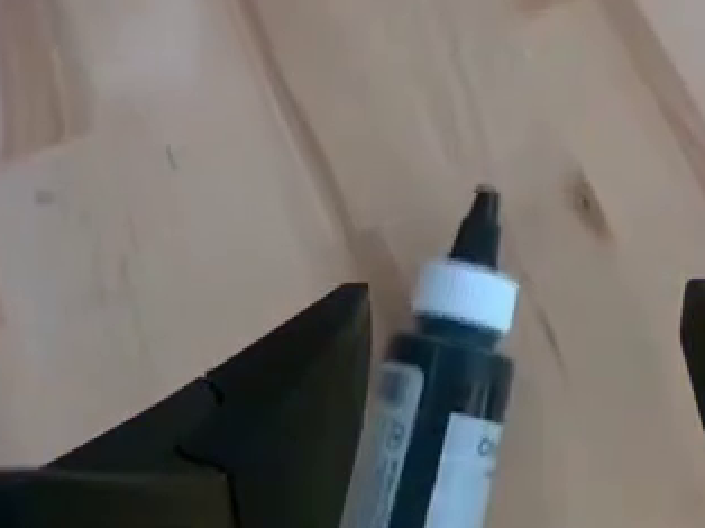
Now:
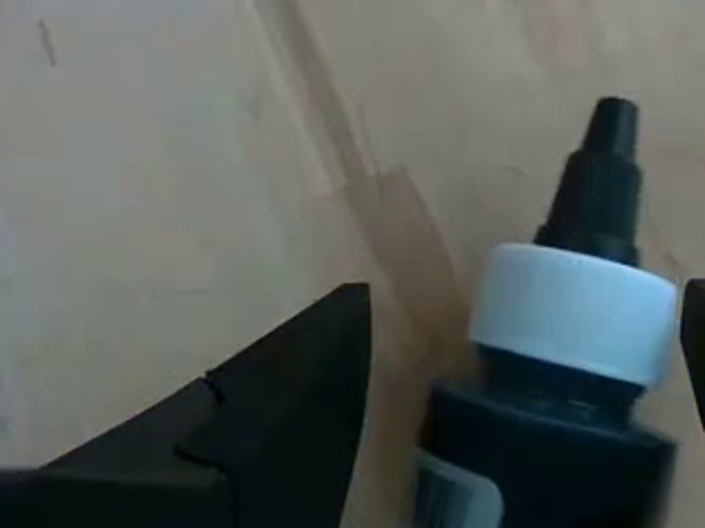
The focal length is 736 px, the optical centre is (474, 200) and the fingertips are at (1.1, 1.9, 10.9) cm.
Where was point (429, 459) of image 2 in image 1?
[392, 367]
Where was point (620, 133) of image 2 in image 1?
[489, 210]
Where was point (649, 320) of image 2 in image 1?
[506, 301]
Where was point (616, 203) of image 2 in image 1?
[487, 244]
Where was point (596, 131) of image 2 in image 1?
[477, 204]
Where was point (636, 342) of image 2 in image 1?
[499, 312]
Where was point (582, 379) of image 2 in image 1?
[471, 329]
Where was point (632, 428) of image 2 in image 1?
[494, 352]
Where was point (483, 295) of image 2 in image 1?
[419, 286]
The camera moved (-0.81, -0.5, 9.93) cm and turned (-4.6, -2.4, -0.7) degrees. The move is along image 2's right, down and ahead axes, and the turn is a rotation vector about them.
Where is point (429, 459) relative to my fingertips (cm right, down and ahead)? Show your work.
Same point in image 1: (392, 367)
Lens distortion: small
With the camera's turn undone = (392, 367) rotated by (4.6, 2.4, 0.7) degrees = (422, 305)
Shift in y = 305 - 459 = -154 px
Pixels from centre = 305 - 200 = 105 px
Depth = (focal length · move down - pixels from centre · move ahead) / shift = (736 · (-0.5) - 105 · 9.93) / (-154) = (-368 - 1042.65) / (-154) = -1410.65 / (-154) = 9.2 cm
Right of the camera = (x - centre x) · depth / focal length = (429 - 474) · 9.2 / 736 = -0.6 cm
Down from the camera = (y - centre y) · depth / focal length = (459 - 200) · 9.2 / 736 = 3.2 cm
From the fingertips = (right, down, depth) - fingertips = (-0.6, 3.2, 9.2) - (1.1, 1.9, 10.9) = (-1.7, 1.3, -1.7) cm
Is that point where the fingertips would close? yes
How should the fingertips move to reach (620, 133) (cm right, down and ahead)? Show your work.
Same point in image 1: (489, 210)
Lens distortion: small
With the camera's turn undone = (489, 210) rotated by (4.6, 2.4, 0.7) degrees = (520, 151)
Shift in x = 520 - 620 = -100 px
Pixels from centre = 520 - 474 = 46 px
Depth = (focal length · move right - pixels from centre · move ahead) / shift = (736 · (-0.81) - 46 · 9.93) / (-100) = (-596.16 - 456.78) / (-100) = -1052.94 / (-100) = 10.5 cm
Right of the camera = (x - centre x) · depth / focal length = (620 - 474) · 10.5 / 736 = 2.1 cm
Down from the camera = (y - centre y) · depth / focal length = (133 - 200) · 10.5 / 736 = -1.0 cm
From the fingertips = (right, down, depth) - fingertips = (2.1, -1.0, 10.5) - (1.1, 1.9, 10.9) = (1.0, -2.9, -0.4) cm
Is that point where the fingertips would close? no
